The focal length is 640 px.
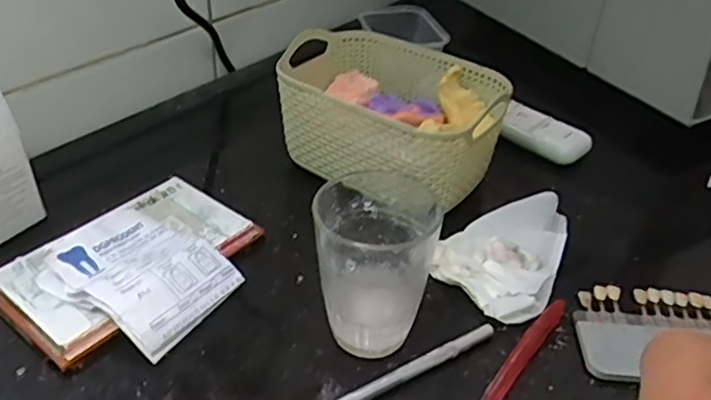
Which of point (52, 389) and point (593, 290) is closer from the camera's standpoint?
point (52, 389)

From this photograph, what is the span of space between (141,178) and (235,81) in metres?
0.168

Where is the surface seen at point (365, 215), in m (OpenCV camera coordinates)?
(0.006, 0.009, 0.368)

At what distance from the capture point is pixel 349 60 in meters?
0.547

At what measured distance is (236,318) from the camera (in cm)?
38.8

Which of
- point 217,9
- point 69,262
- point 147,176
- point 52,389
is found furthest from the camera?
point 147,176

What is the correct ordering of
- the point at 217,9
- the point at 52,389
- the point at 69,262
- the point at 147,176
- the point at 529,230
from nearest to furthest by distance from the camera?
the point at 52,389, the point at 69,262, the point at 529,230, the point at 217,9, the point at 147,176

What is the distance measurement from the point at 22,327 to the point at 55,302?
0.022m

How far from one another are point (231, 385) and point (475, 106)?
0.276 metres

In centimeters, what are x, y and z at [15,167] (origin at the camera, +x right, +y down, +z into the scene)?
(-23.8, -2.3, 44.5)

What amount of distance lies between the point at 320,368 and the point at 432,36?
42.2 cm

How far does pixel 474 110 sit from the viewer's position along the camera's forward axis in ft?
1.610

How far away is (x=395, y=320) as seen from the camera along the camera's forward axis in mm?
354

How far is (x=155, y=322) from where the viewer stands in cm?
36.2

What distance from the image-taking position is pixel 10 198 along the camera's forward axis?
451 mm

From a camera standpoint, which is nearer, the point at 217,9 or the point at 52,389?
the point at 52,389

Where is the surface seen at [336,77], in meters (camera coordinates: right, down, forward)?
(-0.016, -0.106, 0.548)

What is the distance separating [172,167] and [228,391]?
1.395 feet

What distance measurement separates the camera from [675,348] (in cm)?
13.4

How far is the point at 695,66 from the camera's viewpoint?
0.772 m

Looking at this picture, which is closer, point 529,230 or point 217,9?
point 529,230

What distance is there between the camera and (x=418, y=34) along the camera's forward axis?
690 millimetres

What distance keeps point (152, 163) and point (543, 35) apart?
0.457 metres
